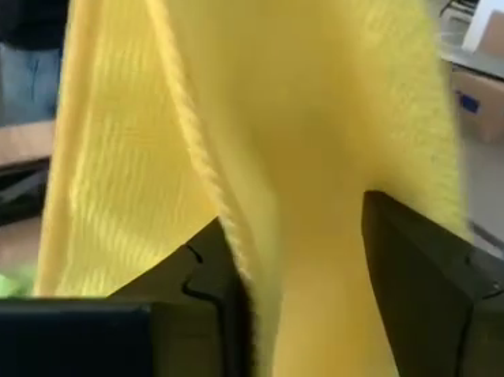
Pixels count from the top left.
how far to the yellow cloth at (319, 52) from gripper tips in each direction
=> For the jaws to reach the yellow cloth, they need to travel 0.00 m to the left, 0.04 m up and 0.02 m forward.
